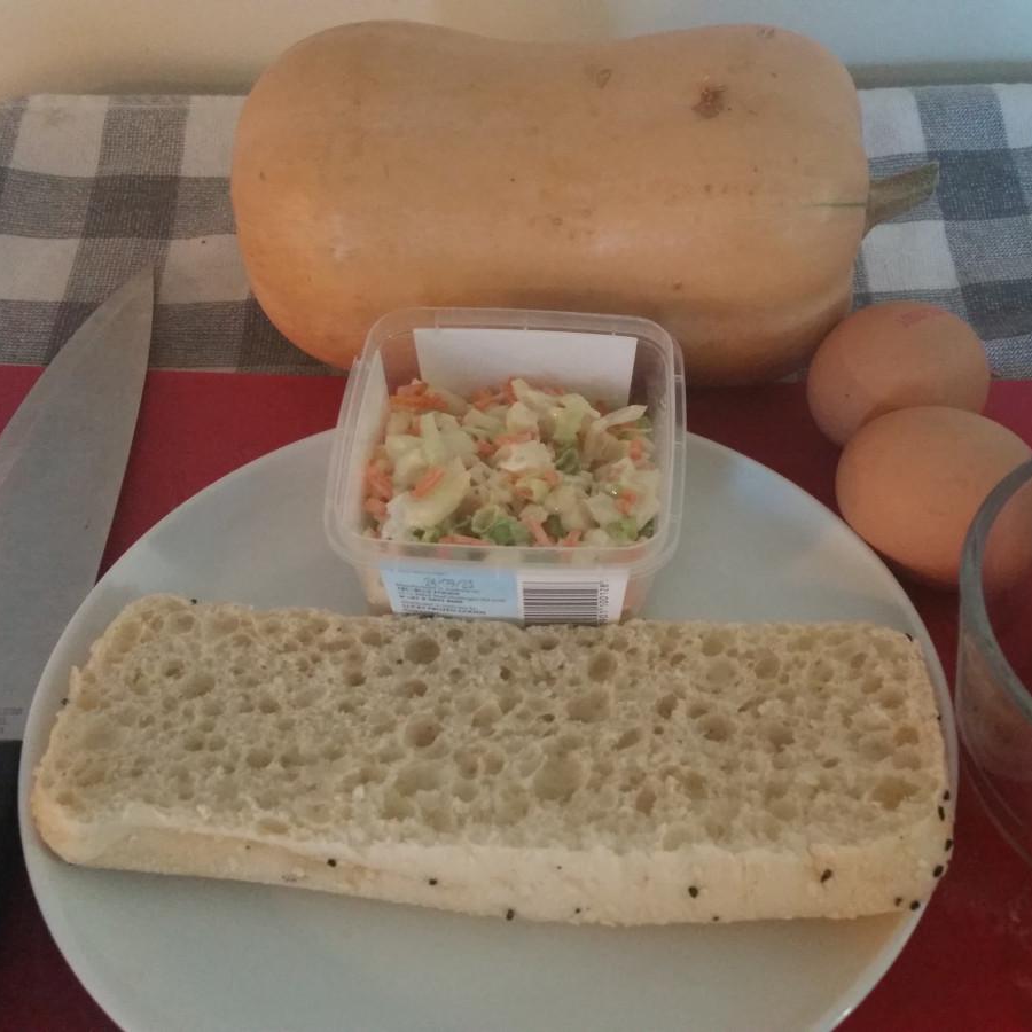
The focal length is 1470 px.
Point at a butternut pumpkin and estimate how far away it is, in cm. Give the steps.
Position in the image: (562, 188)
Edge pixels: (232, 171), (920, 198)
Size in the image = √((920 − 232)² + (198 − 171)²) = 689 px
Actual size ≈ 19.8 cm
Distance = focal length × actual size / size in the image = 1470 × 19.8 / 689 = 42.2 cm
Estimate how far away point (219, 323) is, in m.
0.51
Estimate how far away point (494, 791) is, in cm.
34.8
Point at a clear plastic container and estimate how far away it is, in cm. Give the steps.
Position in the image: (507, 567)
Edge pixels: (327, 537), (682, 412)
Size in the image = √((682 − 327)² + (537 − 412)²) = 376 px
Actual size ≈ 9.9 cm
Distance = focal length × actual size / size in the image = 1470 × 9.9 / 376 = 38.7 cm
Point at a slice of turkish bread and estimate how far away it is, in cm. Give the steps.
Position in the image: (508, 764)
Edge pixels: (54, 742), (941, 779)
Size in the image = √((941 − 54)² + (779 − 742)²) = 888 px
Actual size ≈ 21.4 cm
Distance = focal length × actual size / size in the image = 1470 × 21.4 / 888 = 35.4 cm
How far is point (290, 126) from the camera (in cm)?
42.0
